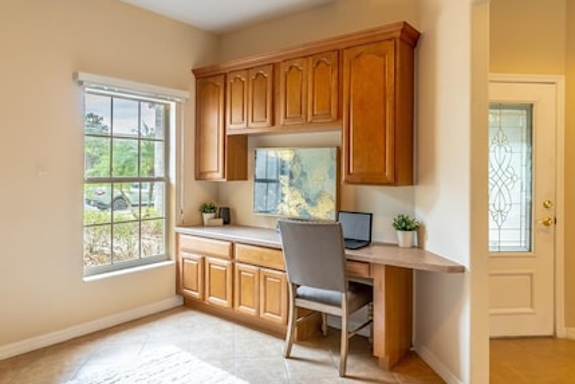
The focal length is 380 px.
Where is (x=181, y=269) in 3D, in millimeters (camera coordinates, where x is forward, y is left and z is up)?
(3669, 1023, -728)

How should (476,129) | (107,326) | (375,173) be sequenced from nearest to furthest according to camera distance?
(476,129) → (375,173) → (107,326)

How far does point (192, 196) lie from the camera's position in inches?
151

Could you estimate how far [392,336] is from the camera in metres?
2.63

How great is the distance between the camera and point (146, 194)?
140 inches

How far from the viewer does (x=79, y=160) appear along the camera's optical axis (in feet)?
9.78

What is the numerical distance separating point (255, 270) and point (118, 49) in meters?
2.22

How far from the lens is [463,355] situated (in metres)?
2.31

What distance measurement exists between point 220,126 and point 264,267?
1.43 meters

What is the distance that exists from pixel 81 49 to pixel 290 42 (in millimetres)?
1793

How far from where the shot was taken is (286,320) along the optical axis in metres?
2.95

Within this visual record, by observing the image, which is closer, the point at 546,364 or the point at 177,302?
the point at 546,364

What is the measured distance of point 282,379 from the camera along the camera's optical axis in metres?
2.47

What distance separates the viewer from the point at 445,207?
2.46 m

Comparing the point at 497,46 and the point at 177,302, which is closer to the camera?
the point at 497,46

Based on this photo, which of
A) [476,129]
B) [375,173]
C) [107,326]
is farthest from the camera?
[107,326]

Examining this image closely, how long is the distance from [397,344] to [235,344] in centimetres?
118

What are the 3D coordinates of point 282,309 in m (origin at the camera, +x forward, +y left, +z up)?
(2.96, 0.04, -0.89)

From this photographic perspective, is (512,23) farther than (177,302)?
No

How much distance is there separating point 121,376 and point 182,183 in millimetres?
1801

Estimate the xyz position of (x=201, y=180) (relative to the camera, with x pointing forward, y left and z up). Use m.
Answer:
(3.86, 0.89, 0.13)

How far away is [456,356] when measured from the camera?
2.38m

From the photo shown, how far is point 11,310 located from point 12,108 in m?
1.43
